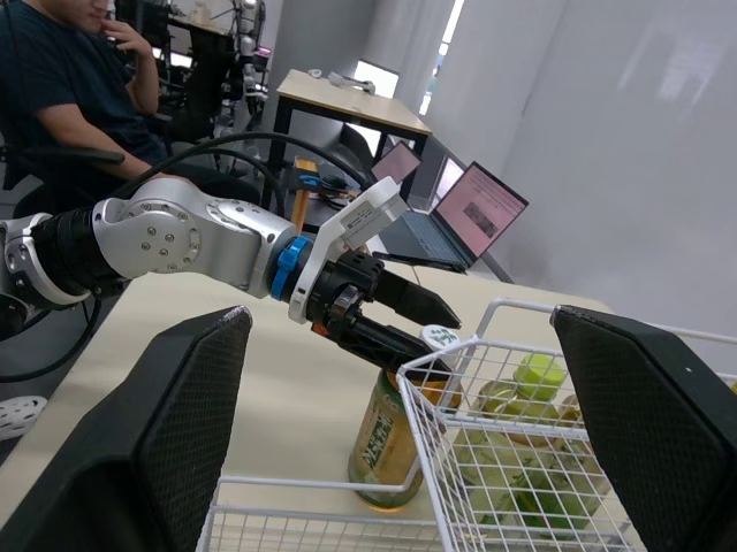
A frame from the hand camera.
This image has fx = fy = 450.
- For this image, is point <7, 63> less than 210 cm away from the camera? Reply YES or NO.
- YES.
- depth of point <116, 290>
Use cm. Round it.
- 32 cm.
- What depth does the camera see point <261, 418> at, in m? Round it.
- 0.39 m.
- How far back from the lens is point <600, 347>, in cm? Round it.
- 8 cm.
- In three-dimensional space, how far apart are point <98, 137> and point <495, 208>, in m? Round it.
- 0.96 m.
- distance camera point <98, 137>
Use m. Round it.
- 1.04 m.
